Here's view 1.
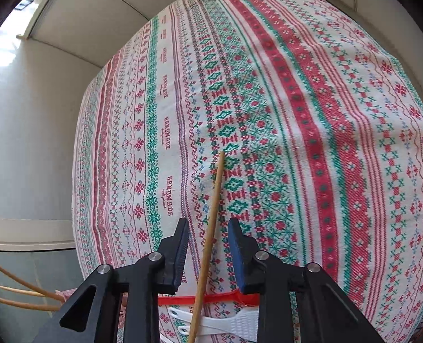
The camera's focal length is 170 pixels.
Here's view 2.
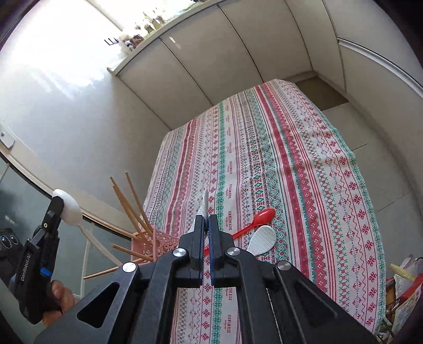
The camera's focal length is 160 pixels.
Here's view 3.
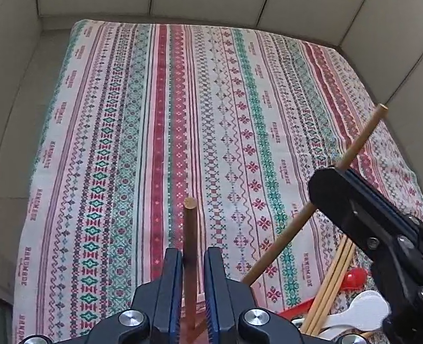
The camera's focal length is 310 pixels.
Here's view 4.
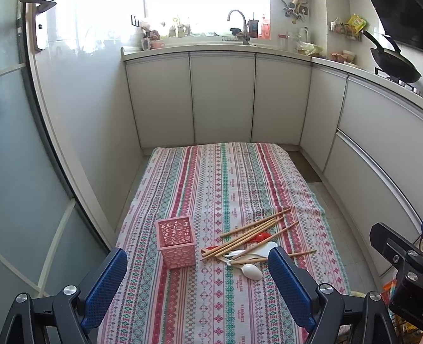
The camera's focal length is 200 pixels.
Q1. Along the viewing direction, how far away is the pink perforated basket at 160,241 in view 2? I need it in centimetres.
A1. 28.9

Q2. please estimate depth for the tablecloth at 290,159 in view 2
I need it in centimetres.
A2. 32.4

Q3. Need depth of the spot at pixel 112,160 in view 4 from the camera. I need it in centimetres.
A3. 89.8

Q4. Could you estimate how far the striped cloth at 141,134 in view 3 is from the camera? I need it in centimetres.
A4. 40.2

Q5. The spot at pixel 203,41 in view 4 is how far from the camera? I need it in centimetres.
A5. 139.7

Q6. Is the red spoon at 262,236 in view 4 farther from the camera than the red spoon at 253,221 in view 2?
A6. yes

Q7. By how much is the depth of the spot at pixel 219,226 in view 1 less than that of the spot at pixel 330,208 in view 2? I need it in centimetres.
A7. 8.1

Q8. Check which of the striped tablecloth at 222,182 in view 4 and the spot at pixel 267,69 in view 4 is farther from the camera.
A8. spot at pixel 267,69 in view 4

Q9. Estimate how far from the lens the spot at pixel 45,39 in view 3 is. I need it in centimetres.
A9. 93.5

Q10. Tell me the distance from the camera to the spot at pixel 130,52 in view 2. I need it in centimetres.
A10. 96.8

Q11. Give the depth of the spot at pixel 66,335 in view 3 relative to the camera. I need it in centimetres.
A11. 24.5

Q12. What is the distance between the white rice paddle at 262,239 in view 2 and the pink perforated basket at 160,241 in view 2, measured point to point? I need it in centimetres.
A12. 19.1

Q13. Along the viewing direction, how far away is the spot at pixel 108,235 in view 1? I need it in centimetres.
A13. 21.2

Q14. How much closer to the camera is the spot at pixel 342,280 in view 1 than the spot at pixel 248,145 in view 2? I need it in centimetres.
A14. 33.2

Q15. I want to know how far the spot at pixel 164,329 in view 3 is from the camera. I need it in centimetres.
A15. 7.5

